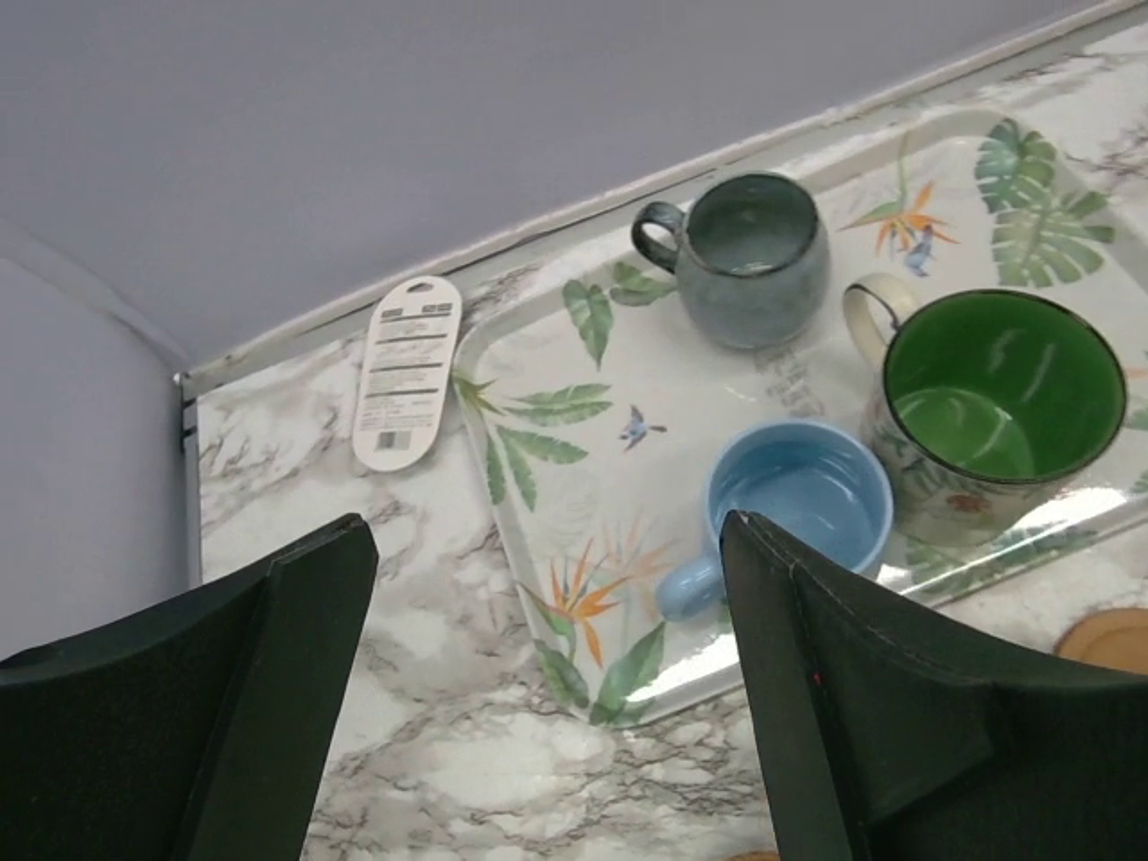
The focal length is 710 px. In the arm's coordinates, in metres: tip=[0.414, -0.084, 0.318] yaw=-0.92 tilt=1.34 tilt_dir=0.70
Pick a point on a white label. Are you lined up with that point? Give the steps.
White label: pixel (413, 332)
Going straight down, the gripper lands at: (685, 693)
Error right in the image ≈ -0.187 m
Error up in the image ≈ 0.269 m
Image right, in the arm's axes = (cos(yaw), sin(yaw)) = (cos(-0.92), sin(-0.92)) = (0.606, -0.796)
Image up, in the arm's axes = (-sin(yaw), cos(yaw)) = (0.796, 0.606)
Move = error right × image right + error up × image up = -0.187 × (0.606, -0.796) + 0.269 × (0.796, 0.606) = (0.101, 0.312) m
Goal = tip + move = (0.414, -0.084) + (0.101, 0.312) = (0.515, 0.228) m
Length of the move = √(0.101² + 0.312²) = 0.328 m
Lined up (within 0.02 m)? 0.328 ≥ 0.02, so no
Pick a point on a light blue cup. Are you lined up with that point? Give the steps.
Light blue cup: pixel (802, 474)
Going straight down, the gripper lands at: (685, 693)
Error right in the image ≈ 0.082 m
Error up in the image ≈ 0.120 m
Image right, in the arm's axes = (cos(yaw), sin(yaw)) = (cos(-0.92), sin(-0.92)) = (0.606, -0.796)
Image up, in the arm's axes = (-sin(yaw), cos(yaw)) = (0.796, 0.606)
Move = error right × image right + error up × image up = 0.082 × (0.606, -0.796) + 0.120 × (0.796, 0.606) = (0.145, 0.007) m
Goal = tip + move = (0.414, -0.084) + (0.145, 0.007) = (0.559, -0.077) m
Length of the move = √(0.145² + 0.007²) = 0.145 m
Lined up (within 0.02 m)? 0.145 ≥ 0.02, so no
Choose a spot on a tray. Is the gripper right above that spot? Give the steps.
Tray: pixel (600, 404)
Going straight down, the gripper lands at: (685, 693)
Error right in the image ≈ -0.043 m
Error up in the image ≈ 0.193 m
Image right, in the arm's axes = (cos(yaw), sin(yaw)) = (cos(-0.92), sin(-0.92)) = (0.606, -0.796)
Image up, in the arm's axes = (-sin(yaw), cos(yaw)) = (0.796, 0.606)
Move = error right × image right + error up × image up = -0.043 × (0.606, -0.796) + 0.193 × (0.796, 0.606) = (0.128, 0.151) m
Goal = tip + move = (0.414, -0.084) + (0.128, 0.151) = (0.542, 0.067) m
Length of the move = √(0.128² + 0.151²) = 0.198 m
Lined up (within 0.02 m)? 0.198 ≥ 0.02, so no
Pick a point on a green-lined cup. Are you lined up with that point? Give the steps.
Green-lined cup: pixel (998, 402)
Going straight down, the gripper lands at: (685, 693)
Error right in the image ≈ 0.199 m
Error up in the image ≈ 0.150 m
Image right, in the arm's axes = (cos(yaw), sin(yaw)) = (cos(-0.92), sin(-0.92)) = (0.606, -0.796)
Image up, in the arm's axes = (-sin(yaw), cos(yaw)) = (0.796, 0.606)
Move = error right × image right + error up × image up = 0.199 × (0.606, -0.796) + 0.150 × (0.796, 0.606) = (0.240, -0.068) m
Goal = tip + move = (0.414, -0.084) + (0.240, -0.068) = (0.654, -0.152) m
Length of the move = √(0.240² + (-0.068)²) = 0.249 m
Lined up (within 0.02 m)? 0.249 ≥ 0.02, so no
